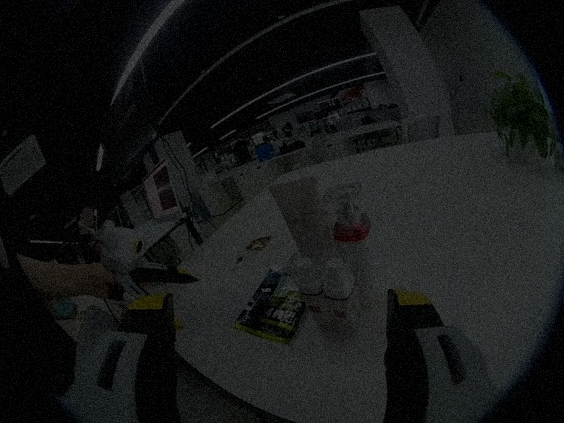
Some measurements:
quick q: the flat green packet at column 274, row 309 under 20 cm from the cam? no
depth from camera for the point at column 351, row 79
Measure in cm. About 433 cm.
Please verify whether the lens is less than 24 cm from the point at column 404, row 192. no
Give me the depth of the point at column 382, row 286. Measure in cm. Roughly 23 cm.
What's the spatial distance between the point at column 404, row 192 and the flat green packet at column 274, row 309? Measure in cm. The distance is about 45 cm.
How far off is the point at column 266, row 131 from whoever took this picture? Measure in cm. Approximately 555 cm.
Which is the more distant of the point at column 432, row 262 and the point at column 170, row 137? The point at column 170, row 137.
